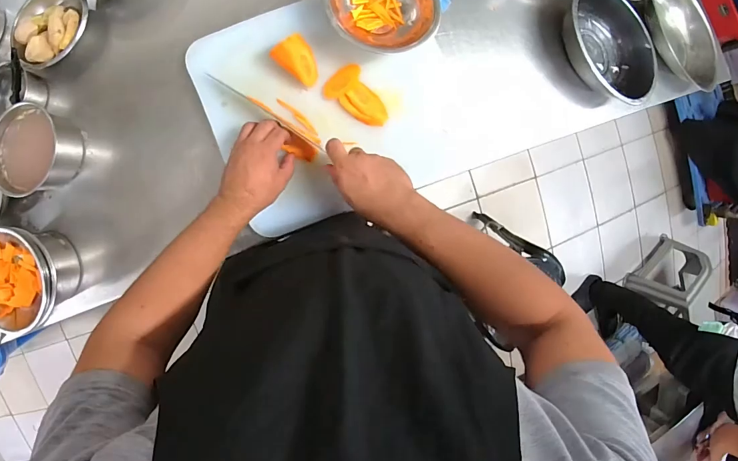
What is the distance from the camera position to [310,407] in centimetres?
23.6

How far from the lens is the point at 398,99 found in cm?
62.5

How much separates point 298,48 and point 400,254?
33.9cm

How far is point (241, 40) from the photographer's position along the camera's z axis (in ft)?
1.840

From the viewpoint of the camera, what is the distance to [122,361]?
1.026ft

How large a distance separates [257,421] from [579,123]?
2.561 feet

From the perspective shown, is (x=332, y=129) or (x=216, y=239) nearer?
(x=216, y=239)

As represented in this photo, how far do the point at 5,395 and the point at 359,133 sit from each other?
1.926 meters

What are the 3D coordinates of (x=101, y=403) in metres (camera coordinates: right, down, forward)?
(-0.203, 0.138, 0.250)

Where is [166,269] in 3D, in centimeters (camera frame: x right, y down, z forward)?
(-22.7, 4.3, 42.0)

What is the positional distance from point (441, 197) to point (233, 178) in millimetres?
1026

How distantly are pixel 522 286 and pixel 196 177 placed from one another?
0.496m

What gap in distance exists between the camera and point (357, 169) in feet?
1.679

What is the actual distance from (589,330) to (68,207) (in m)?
0.788

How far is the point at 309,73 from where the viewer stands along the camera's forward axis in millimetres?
581

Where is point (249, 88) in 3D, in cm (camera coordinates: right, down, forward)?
(-16.9, -21.7, 57.3)

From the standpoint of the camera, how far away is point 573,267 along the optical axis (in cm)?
150.7

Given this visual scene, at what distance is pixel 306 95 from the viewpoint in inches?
23.66

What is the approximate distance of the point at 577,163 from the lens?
4.904 feet
